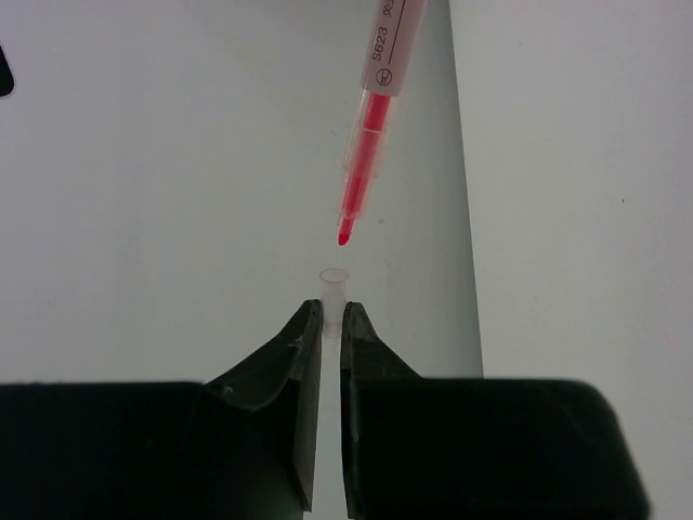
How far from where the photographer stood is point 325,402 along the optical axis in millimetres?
697

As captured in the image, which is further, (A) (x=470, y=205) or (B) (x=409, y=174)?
(B) (x=409, y=174)

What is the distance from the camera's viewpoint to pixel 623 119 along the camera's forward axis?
0.330 m

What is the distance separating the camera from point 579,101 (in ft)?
1.256

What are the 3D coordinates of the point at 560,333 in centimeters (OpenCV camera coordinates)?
(21.6, 6.9, 43.0)

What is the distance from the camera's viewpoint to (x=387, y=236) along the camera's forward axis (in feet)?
2.403

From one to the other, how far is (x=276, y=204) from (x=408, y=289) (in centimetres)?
26.8

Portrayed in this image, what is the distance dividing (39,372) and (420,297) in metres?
0.618

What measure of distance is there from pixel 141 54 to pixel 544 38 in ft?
2.101

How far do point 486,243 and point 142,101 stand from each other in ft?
2.002

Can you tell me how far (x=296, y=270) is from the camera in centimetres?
71.3

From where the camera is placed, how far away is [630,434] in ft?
1.101

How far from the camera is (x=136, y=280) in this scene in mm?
679

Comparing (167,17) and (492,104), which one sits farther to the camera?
(167,17)

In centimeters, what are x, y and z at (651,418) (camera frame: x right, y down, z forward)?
(22.6, 11.4, 31.3)

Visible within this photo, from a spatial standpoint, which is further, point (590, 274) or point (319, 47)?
point (319, 47)

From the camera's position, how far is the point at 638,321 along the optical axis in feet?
1.060
